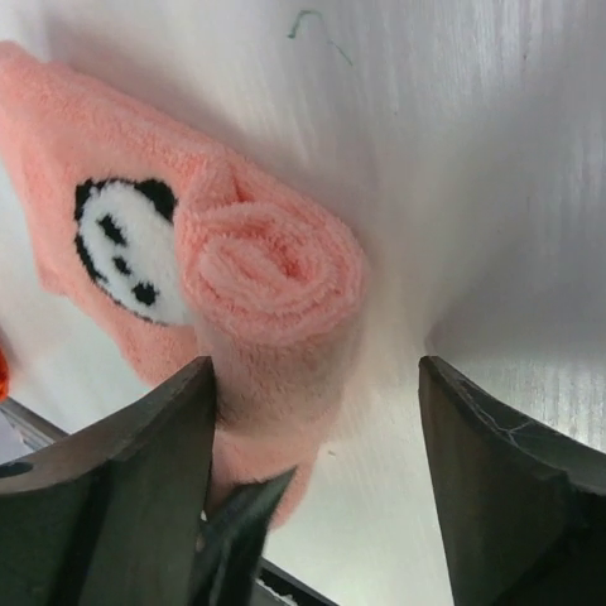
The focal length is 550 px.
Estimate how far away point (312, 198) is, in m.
0.15
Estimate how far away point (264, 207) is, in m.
0.14
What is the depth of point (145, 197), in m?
0.16
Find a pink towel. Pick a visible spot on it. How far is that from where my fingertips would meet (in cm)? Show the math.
Where the fingertips would meet: pixel (317, 366), depth ≈ 15.0 cm
Pink towel: pixel (205, 261), depth ≈ 13.1 cm
Ahead = object depth − fingertip depth = 13.1 − 15.0 = -1.9 cm
Right of the fingertips ≈ -2.7 cm
Down from the fingertips ≈ -2.7 cm
Total distance = √(ahead² + right² + down²) = √((-1.9)² + (-2.7)² + (-2.7)²) = 4.3 cm
